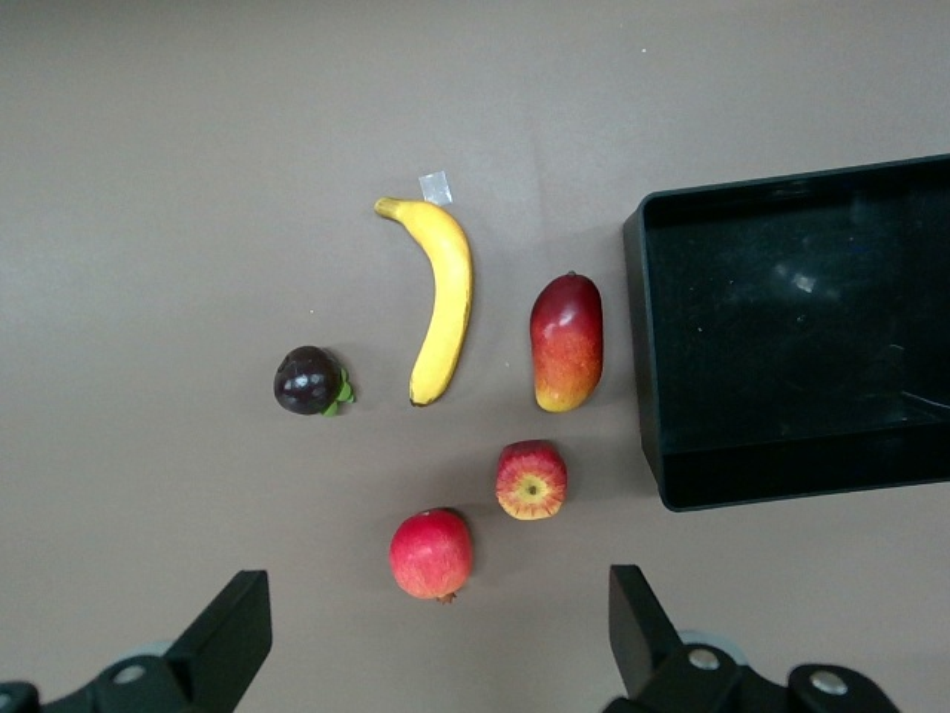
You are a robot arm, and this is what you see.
Query: How long does the fruit at pixel <566, 312> measure from end to end? Give it in m. Just the number.
Result: 0.117
Query: Hey, how wide's the fruit at pixel <566, 312>? Give it in m. Just the number.
Result: 0.059
Query: is the apple at pixel <532, 471> over 0.03 metres wide
Result: Yes
Query: How far off is the banana at pixel <434, 229> from whoever took this picture? Give it in m. Just the number.
Result: 0.496
